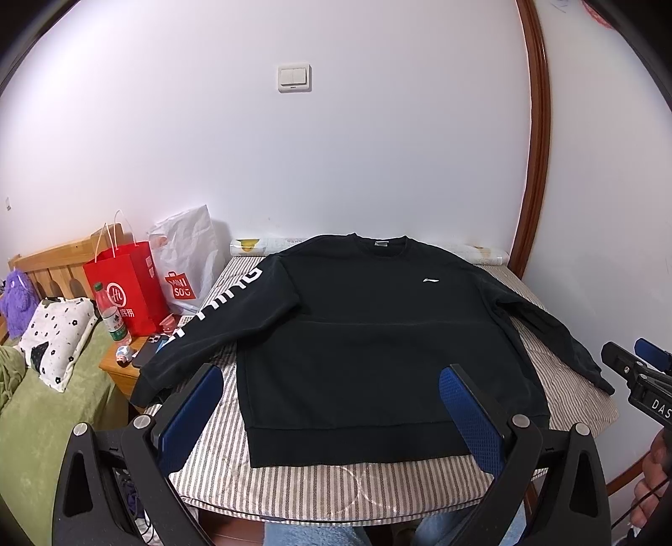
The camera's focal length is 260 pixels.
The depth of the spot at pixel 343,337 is 17 in.
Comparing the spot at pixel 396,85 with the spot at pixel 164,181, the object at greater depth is the spot at pixel 164,181.
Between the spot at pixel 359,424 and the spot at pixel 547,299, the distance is 30 in.
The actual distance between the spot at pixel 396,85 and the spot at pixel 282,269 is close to 23 in.
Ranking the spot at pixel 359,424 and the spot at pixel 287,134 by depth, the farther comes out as the spot at pixel 287,134.
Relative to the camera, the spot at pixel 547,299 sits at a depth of 25 in.
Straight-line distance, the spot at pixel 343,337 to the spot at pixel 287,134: 21 in.
